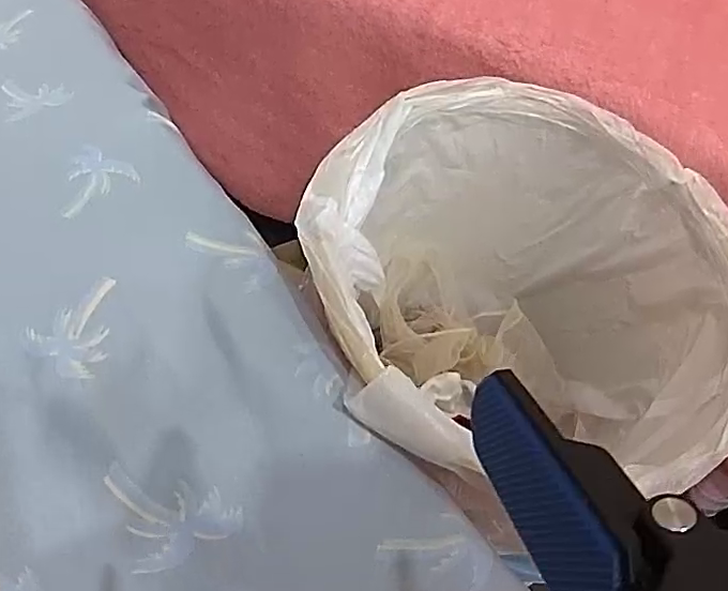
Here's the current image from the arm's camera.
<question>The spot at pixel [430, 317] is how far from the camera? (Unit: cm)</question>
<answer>46</answer>
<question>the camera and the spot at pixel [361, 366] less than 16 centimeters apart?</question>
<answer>no</answer>
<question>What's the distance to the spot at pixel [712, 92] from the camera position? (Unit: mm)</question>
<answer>382</answer>
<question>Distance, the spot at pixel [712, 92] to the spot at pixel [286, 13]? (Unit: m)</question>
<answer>0.30</answer>
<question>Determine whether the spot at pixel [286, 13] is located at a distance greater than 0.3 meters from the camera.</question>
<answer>yes</answer>
